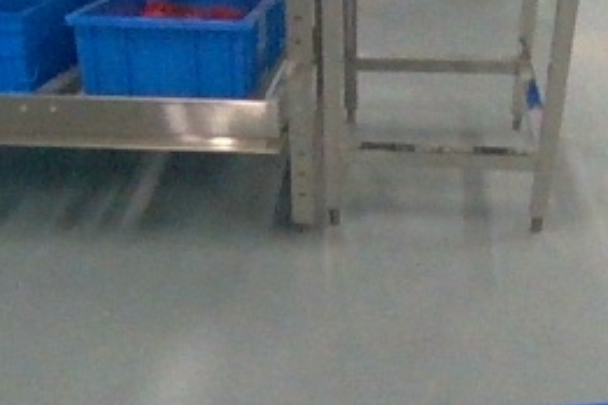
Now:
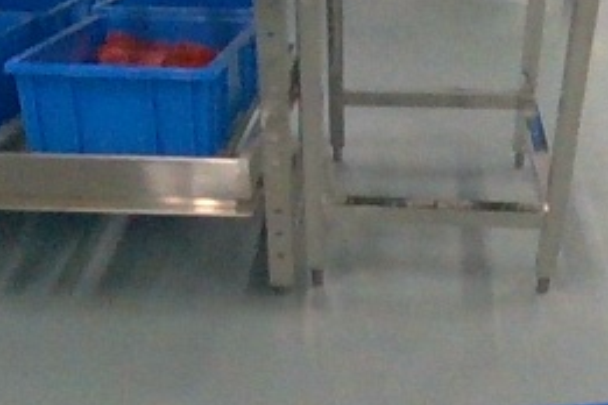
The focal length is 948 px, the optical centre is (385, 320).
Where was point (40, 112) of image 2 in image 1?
[96, 59]
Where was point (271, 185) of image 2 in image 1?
[295, 129]
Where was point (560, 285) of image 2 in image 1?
[552, 225]
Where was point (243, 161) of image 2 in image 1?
[271, 104]
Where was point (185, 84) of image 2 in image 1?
[223, 35]
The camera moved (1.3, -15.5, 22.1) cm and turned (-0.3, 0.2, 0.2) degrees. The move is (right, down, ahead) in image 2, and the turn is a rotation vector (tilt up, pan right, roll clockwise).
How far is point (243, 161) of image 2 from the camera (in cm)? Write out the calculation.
In image 1: (271, 104)
Lens distortion: small
With the camera's turn undone = (271, 104) rotated by (0.3, -0.2, -0.2) degrees = (267, 99)
Shift in y = 99 - 161 = -62 px
Pixels from centre = 99 - 320 = -221 px
Depth = (focal length * move down - pixels from centre * move ahead) / shift = (948 * (-15.5) - (-221) * 22.1) / (-62) = (-14694 - (-4884.1)) / (-62) = -9809.9 / (-62) = 158.2 cm
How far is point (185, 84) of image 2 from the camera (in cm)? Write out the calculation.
In image 1: (223, 35)
Lens distortion: small
With the camera's turn undone = (223, 35) rotated by (0.3, -0.2, -0.2) degrees = (218, 30)
Shift in y = 30 - 84 = -54 px
Pixels from centre = 30 - 320 = -290 px
Depth = (focal length * move down - pixels from centre * move ahead) / shift = (948 * (-15.5) - (-290) * 22.1) / (-54) = (-14694 - (-6409)) / (-54) = -8285 / (-54) = 153.4 cm
